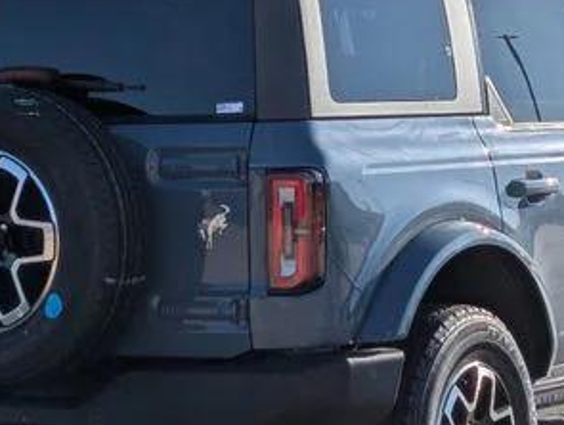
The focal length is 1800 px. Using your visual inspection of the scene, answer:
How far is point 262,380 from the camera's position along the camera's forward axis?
523 centimetres

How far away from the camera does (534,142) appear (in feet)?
20.7

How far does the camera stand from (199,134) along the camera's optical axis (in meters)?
5.45

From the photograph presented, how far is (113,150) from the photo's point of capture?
541 cm

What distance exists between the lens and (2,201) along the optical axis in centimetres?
542

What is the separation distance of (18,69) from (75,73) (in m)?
0.19

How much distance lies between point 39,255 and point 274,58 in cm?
92

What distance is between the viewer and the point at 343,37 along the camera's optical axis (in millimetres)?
5695

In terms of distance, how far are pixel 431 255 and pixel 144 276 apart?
90 centimetres

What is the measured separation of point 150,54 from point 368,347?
1143 mm

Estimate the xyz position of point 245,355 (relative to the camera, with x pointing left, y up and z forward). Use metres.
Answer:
(0.11, -0.42, 5.36)

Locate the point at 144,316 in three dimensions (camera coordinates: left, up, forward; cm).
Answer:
(41, -31, 543)

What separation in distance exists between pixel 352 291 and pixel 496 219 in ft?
2.66

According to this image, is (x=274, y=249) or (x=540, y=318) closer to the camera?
(x=274, y=249)

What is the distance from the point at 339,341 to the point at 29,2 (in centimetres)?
158

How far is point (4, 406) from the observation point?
555 centimetres

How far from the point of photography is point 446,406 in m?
5.73

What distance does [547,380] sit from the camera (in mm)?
6459

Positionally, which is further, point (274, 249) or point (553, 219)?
point (553, 219)

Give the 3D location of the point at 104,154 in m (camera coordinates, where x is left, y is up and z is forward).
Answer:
(0.52, 0.17, 5.35)
